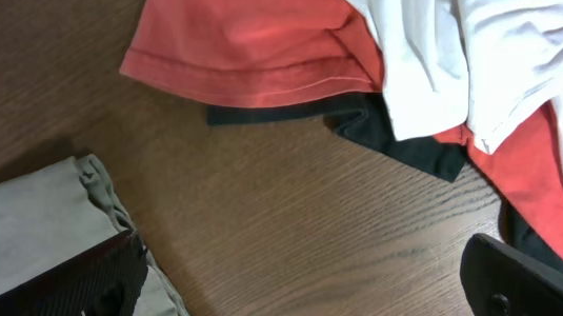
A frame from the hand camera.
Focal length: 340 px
Q: How far would the fingers have to move in a straight line to touch the black garment at (356, 112)? Tell me briefly.
A: That's about 0.111 m.
Q: How far would the fingers have to move in a straight line to touch the dark cloth at (522, 237)? Tell me briefly.
A: That's about 0.177 m.
Q: How far would the fingers have to move in a straight line to touch the red cloth at (254, 40)? Tell me briefly.
A: That's about 0.134 m.
